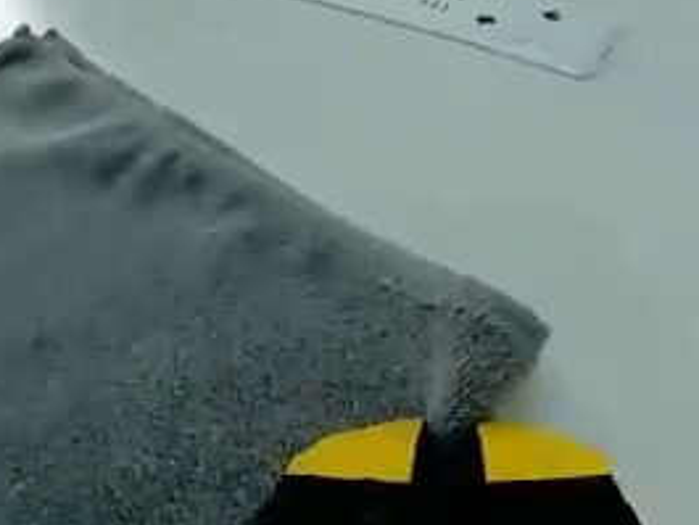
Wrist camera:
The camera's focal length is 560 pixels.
[request] How far back from the lens is the white power strip at (407, 1)? In cm, please. A rough figure will do. Don't use digits.
[reply] twenty-seven centimetres
[request] How far back from the lens is the towel at (64, 352)? In cm, please. A rough figure will do. Don't use digits.
[reply] sixteen centimetres
[request] How far back from the lens is the spot at pixel (130, 286)? In cm, please. A rough figure will do. Don't use digits.
[reply] seventeen centimetres
[request] How far back from the lens is the spot at pixel (185, 436)? In cm, please. A rough figure will do. Don't use digits.
[reply] fourteen centimetres
[request] How far back from the lens is the spot at pixel (489, 307)? In cm, please. A rough figure will do. Don't use digits.
[reply] fourteen centimetres
[request] How far back from the lens is the spot at pixel (494, 35)? In cm, please. A rough figure will do. Don't use digits.
[reply] twenty-four centimetres
